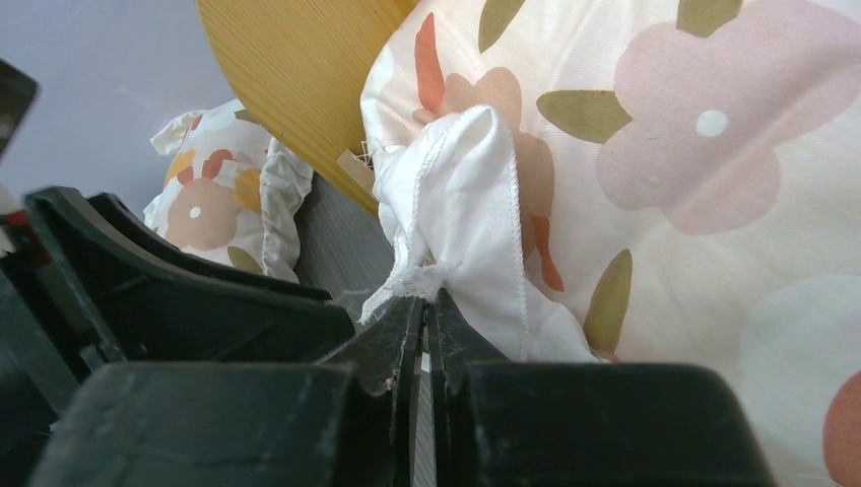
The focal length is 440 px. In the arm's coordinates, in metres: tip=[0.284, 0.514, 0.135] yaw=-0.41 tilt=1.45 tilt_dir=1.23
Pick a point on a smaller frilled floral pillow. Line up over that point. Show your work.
Smaller frilled floral pillow: at (238, 180)
Going straight down, the gripper lands at: (424, 294)
Gap right in the image ≈ -0.195 m
Gap up in the image ≈ 0.161 m
Image right, in the arm's axes = (cos(yaw), sin(yaw)) = (cos(-0.41), sin(-0.41)) = (0.917, -0.399)
Image up, in the arm's axes = (-sin(yaw), cos(yaw)) = (0.399, 0.917)
Move = gap right · image right + gap up · image up = -0.195 · (0.917, -0.399) + 0.161 · (0.399, 0.917) = (-0.115, 0.225) m
New position = tip + move = (0.284, 0.514) + (-0.115, 0.225) = (0.169, 0.739) m
Distance to move = √((-0.115)² + 0.225²) = 0.253 m
Lined up before the move (within 0.02 m)? 0.253 ≥ 0.02, so no
